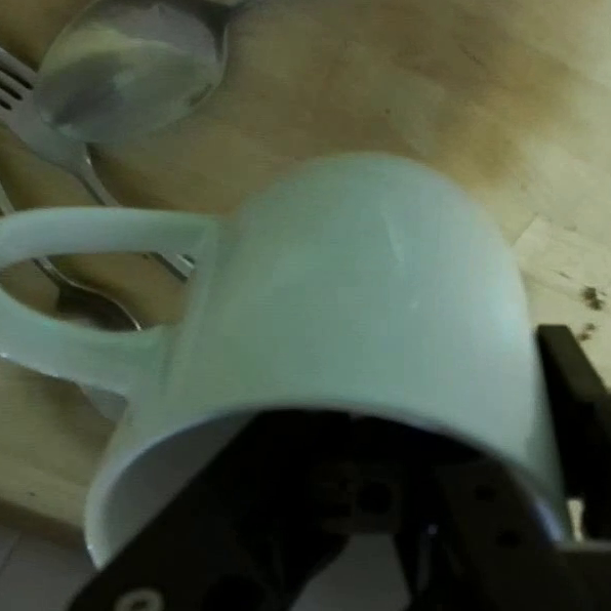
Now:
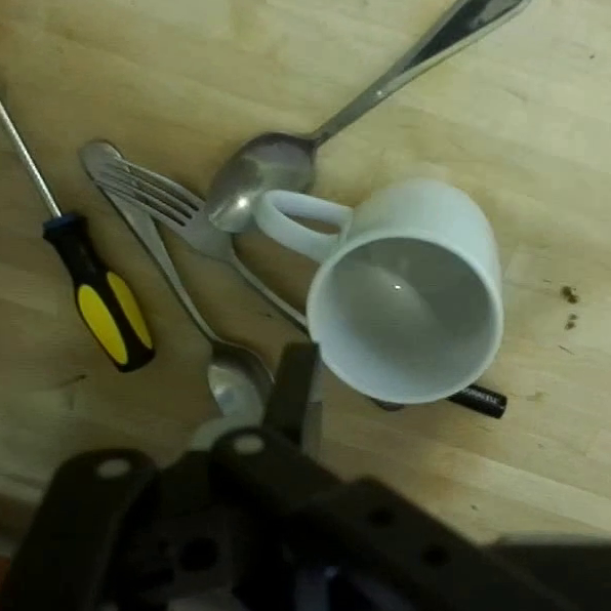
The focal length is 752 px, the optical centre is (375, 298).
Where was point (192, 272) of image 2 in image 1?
[26, 179]
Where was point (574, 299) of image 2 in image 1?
[598, 305]
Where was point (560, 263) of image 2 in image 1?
[589, 255]
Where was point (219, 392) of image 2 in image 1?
hidden
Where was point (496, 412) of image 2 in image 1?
hidden
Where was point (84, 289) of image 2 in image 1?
out of view
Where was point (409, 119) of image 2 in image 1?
out of view
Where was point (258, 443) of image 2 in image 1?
on the gripper
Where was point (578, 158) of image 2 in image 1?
out of view
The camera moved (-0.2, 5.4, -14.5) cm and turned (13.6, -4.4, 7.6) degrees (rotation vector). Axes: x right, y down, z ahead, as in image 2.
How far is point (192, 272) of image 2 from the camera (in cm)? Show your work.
Same point in image 1: (26, 179)
Lens distortion: small
Corrected for the turn = (26, 179) rotated by (-13.6, 4.4, -7.6) degrees = (94, 401)
Disparity in y = 401 - 272 = 129 px
Pixels from centre = 401 - 298 = 103 px
Depth = (focal length * move down - pixels from centre * move ahead) / disparity = (752 * 5.4 - 103 * (-14.5)) / 129 = (4060.8 - (-1493.5)) / 129 = 5554.3 / 129 = 43.1 cm
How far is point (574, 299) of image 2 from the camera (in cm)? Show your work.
Same point in image 1: (598, 305)
Lens distortion: small
Corrected for the turn = (598, 305) rotated by (-13.6, 4.4, -7.6) degrees = (681, 454)
Disparity in y = 454 - 299 = 155 px
Pixels from centre = 454 - 298 = 156 px
Depth = (focal length * move down - pixels from centre * move ahead) / disparity = (752 * 5.4 - 156 * (-14.5)) / 155 = (4060.8 - (-2262)) / 155 = 6322.8 / 155 = 40.8 cm
